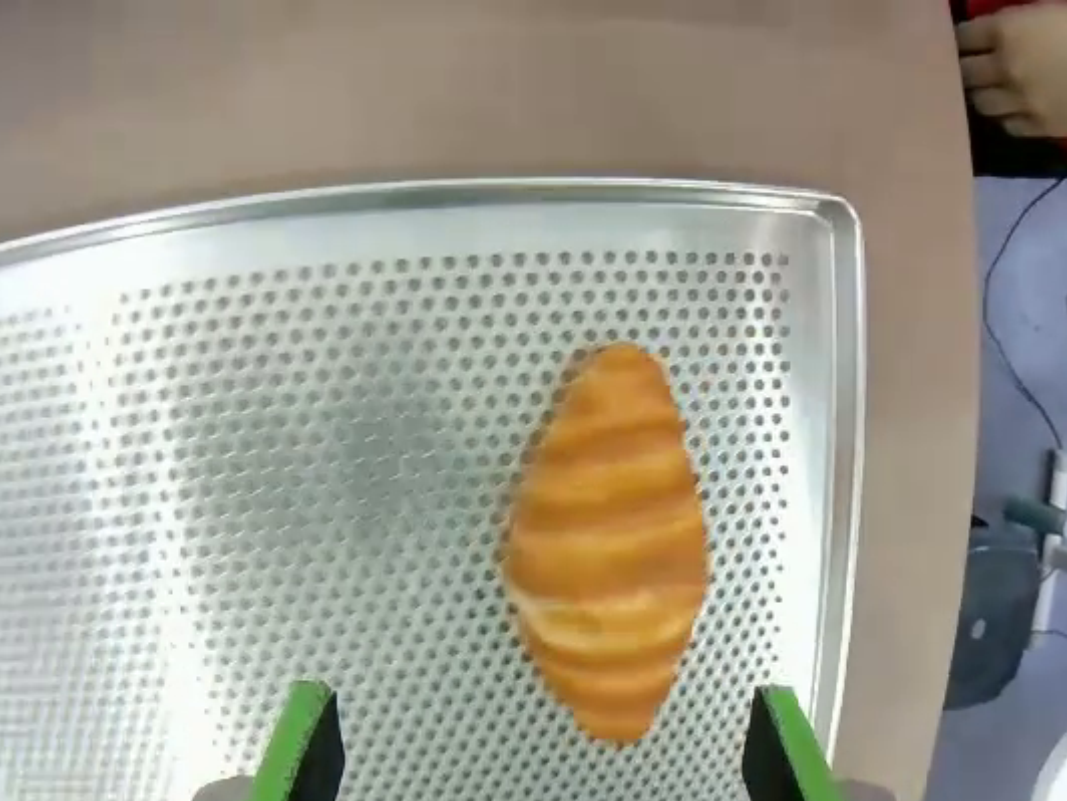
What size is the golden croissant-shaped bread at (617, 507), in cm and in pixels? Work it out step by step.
True size ≈ 13.0 cm
Edges: (574, 716), (649, 357)
Size in the image = sqrt((649 - 574)^2 + (716 - 357)^2) = 367 px
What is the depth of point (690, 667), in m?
0.293
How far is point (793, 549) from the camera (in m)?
0.292
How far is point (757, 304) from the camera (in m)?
0.265
